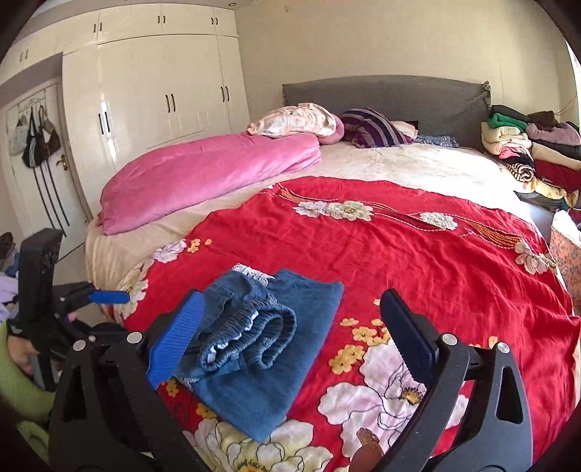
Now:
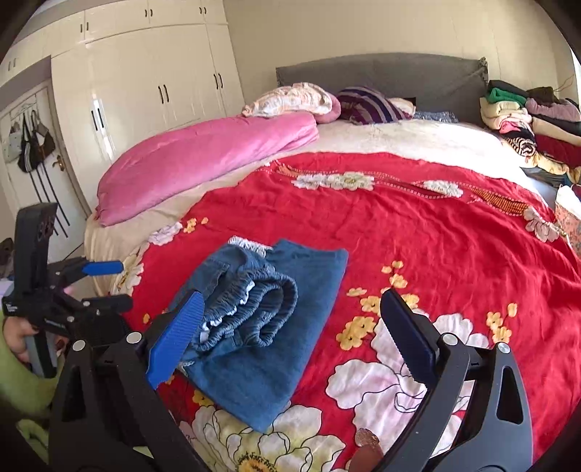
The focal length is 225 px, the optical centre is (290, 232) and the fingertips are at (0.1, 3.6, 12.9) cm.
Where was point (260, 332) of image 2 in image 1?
[262, 356]
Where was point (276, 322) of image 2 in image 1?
[277, 348]
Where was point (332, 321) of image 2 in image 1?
[326, 348]
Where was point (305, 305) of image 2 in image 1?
[302, 333]
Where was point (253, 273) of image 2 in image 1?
[257, 304]
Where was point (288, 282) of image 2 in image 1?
[289, 313]
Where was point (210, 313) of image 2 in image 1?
[218, 338]
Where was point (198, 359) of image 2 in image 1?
[204, 376]
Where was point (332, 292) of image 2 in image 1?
[327, 323]
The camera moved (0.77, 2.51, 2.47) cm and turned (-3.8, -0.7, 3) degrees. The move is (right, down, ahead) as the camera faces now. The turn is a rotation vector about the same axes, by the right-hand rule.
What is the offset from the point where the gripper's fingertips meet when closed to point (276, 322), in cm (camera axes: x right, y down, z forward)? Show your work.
In image 1: (277, 348)
Lens distortion: too large to triangulate
Estimated depth ≈ 21.1 cm
Right of the camera ≈ -1.3 cm
Down from the camera ≈ 9.1 cm
From the fingertips = (right, down, depth) − fingertips = (-1.3, 9.1, 21.1) − (0.1, 3.6, 12.9) = (-1.4, 5.5, 8.2) cm
Between the fingers? no
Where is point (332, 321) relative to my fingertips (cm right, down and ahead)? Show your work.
In image 1: (326, 348)
Lens distortion: too large to triangulate
Estimated depth ≈ 22.8 cm
Right of the camera ≈ 4.6 cm
Down from the camera ≈ 9.7 cm
From the fingertips = (right, down, depth) − fingertips = (4.6, 9.7, 22.8) − (0.1, 3.6, 12.9) = (4.5, 6.1, 9.9) cm
Between the fingers? no
